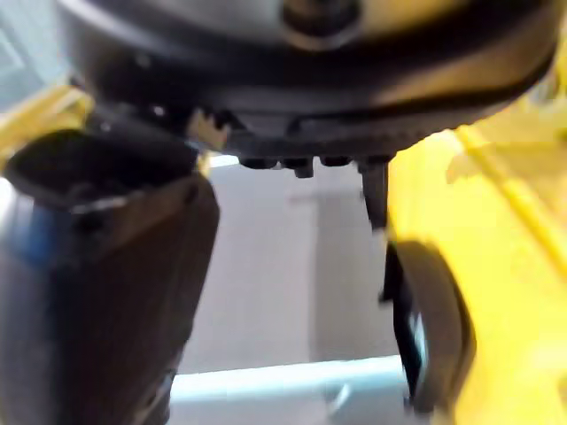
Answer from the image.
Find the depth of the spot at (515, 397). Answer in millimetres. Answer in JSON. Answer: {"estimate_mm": 112}
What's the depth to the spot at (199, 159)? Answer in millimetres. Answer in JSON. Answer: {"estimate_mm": 52}
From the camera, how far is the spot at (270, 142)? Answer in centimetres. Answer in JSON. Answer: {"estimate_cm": 6.2}
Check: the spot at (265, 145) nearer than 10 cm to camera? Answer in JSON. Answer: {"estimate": true}
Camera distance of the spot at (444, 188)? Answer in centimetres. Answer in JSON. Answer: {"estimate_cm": 11.4}
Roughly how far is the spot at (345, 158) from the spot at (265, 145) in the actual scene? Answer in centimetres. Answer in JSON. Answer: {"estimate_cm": 6.6}
